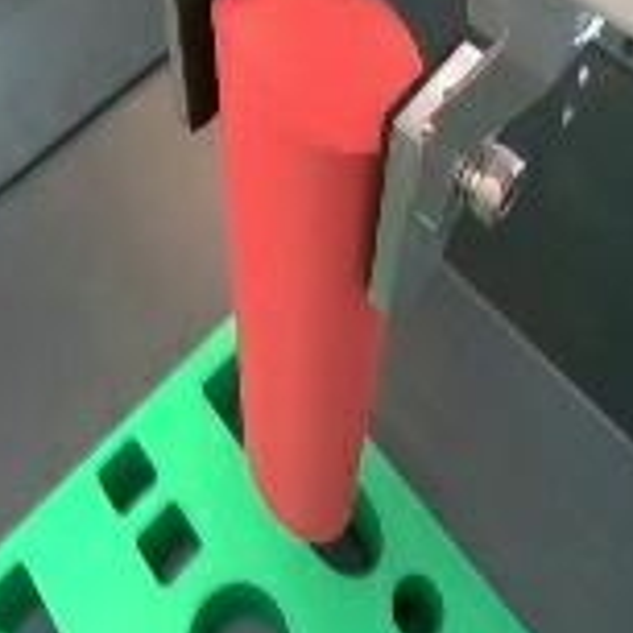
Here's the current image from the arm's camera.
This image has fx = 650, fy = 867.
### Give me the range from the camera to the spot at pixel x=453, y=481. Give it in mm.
412 millimetres.

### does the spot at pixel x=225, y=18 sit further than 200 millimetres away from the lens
No.

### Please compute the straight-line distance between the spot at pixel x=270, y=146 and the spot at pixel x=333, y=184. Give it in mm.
13 millimetres.

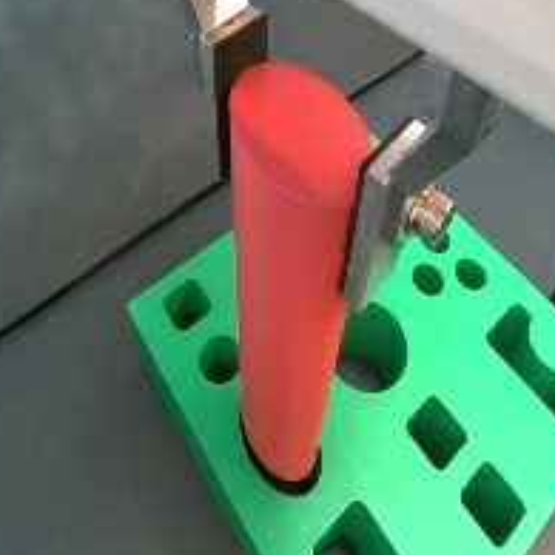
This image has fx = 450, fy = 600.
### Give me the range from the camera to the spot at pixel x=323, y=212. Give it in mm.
122 millimetres.

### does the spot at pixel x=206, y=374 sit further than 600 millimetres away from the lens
No.

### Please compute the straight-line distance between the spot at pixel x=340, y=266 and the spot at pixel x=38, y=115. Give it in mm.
291 millimetres.

